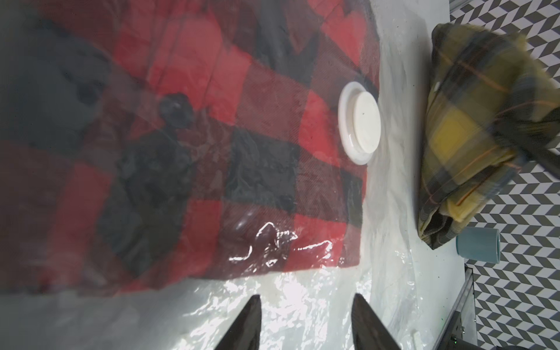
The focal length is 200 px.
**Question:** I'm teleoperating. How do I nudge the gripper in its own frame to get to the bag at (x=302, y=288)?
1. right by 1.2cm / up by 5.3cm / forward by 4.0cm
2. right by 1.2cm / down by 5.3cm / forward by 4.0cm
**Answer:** 2. right by 1.2cm / down by 5.3cm / forward by 4.0cm

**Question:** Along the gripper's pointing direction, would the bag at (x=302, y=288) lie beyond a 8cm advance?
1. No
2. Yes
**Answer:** 1. No

